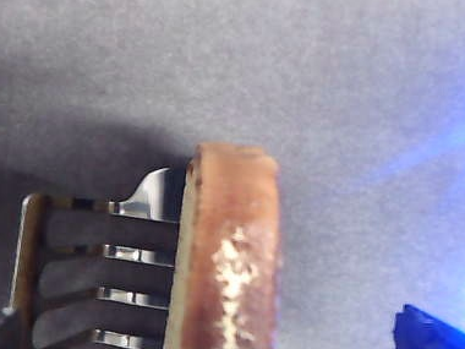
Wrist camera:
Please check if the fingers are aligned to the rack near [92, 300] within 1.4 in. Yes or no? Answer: no
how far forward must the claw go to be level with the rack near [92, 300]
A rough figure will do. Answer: 10 cm
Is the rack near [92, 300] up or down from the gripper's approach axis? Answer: down
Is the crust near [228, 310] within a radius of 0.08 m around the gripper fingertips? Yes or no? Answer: yes
